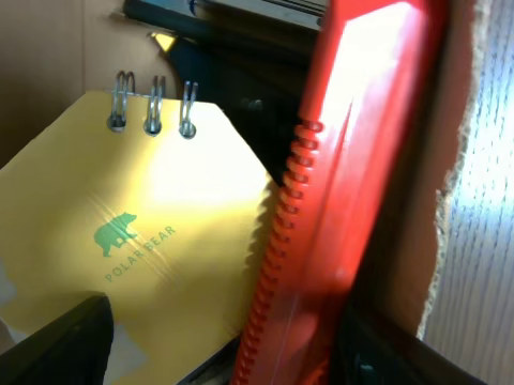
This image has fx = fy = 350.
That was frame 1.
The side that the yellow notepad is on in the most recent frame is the left.
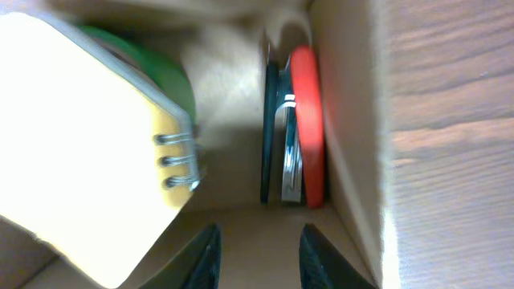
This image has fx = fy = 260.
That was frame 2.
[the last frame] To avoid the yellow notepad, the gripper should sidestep right.
